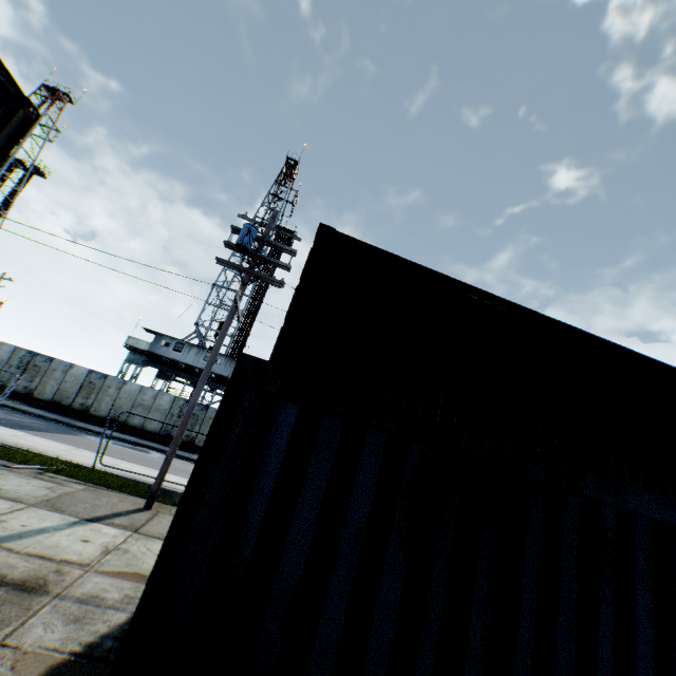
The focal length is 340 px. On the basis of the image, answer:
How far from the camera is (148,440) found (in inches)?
922

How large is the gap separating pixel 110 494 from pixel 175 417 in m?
16.6

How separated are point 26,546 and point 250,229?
8873 mm

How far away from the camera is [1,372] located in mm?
22859

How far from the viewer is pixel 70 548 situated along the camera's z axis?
5.59m

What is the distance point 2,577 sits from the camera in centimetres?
435

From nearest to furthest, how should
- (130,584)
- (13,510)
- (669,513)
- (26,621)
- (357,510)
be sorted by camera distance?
1. (357,510)
2. (669,513)
3. (26,621)
4. (130,584)
5. (13,510)

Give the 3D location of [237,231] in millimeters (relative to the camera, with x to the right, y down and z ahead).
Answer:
(-3474, -3656, 11641)

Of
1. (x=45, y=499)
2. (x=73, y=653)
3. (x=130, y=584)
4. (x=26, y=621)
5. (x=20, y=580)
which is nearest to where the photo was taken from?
(x=73, y=653)

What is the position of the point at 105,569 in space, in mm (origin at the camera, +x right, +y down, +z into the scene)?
(-3636, 3620, 5277)

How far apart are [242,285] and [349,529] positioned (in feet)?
32.6

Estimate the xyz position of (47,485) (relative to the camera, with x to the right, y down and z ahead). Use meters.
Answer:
(-7.12, 3.61, 8.27)

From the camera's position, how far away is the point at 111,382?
2419 centimetres

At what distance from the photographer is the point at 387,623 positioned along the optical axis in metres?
1.89

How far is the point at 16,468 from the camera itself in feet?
28.5

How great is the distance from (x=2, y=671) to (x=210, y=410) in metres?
23.2

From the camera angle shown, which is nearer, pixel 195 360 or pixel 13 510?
pixel 13 510

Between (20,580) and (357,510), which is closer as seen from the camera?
(357,510)

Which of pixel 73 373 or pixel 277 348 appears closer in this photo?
pixel 277 348

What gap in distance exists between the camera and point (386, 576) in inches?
76.8

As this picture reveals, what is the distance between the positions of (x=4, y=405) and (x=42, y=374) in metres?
3.77

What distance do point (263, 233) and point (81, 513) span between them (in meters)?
9.05

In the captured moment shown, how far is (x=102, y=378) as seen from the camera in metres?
24.1
